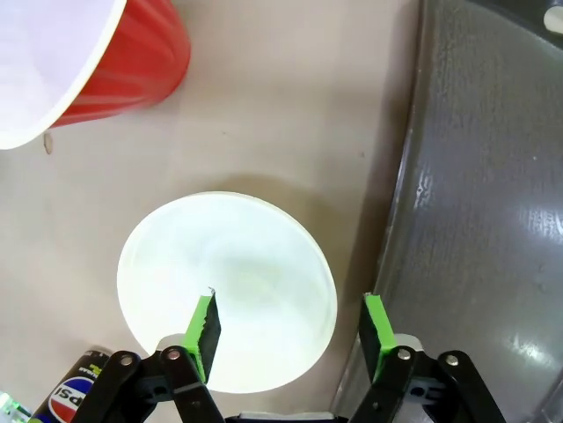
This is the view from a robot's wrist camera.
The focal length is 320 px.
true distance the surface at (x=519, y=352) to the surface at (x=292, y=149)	247mm
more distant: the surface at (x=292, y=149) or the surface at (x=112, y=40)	the surface at (x=292, y=149)
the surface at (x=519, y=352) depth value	197mm
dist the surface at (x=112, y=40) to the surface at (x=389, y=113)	145mm
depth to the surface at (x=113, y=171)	186mm
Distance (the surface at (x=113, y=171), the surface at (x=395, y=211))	178mm
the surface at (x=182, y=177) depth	185mm
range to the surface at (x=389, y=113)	167mm
